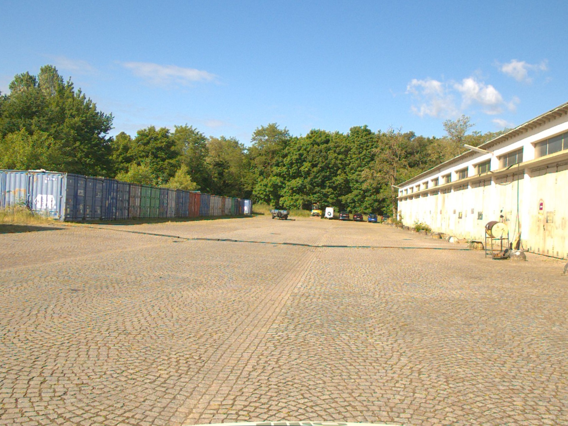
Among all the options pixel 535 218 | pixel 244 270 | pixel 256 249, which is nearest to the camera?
pixel 244 270

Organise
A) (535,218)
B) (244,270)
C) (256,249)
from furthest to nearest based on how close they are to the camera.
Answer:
(535,218), (256,249), (244,270)

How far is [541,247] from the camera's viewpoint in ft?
82.0

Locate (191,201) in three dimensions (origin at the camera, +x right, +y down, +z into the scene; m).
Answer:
(-9.56, -1.10, 58.80)

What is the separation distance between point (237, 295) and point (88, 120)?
69186mm

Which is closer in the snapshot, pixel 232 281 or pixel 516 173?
pixel 232 281

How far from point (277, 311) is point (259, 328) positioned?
4.44 feet

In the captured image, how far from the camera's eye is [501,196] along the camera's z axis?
31.6m

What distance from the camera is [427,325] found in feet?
25.9

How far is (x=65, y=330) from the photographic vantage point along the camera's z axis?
6.33m

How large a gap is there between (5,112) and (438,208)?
5315cm

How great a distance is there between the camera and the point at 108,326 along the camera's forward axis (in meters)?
6.75

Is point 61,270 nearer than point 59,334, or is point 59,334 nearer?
point 59,334

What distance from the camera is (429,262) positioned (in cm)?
1886

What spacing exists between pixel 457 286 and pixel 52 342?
29.8 ft

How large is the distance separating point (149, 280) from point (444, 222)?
40.7 m

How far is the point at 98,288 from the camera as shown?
9.50 meters

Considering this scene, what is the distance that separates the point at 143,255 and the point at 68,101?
213 ft

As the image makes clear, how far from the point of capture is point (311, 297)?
1030 cm

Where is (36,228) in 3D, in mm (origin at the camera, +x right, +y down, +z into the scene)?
(-10763, 649, 24654)

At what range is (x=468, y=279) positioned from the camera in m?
14.0

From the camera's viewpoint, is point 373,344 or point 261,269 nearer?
point 373,344

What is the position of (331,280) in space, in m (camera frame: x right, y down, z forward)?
(1.07, 1.45, 13.03)
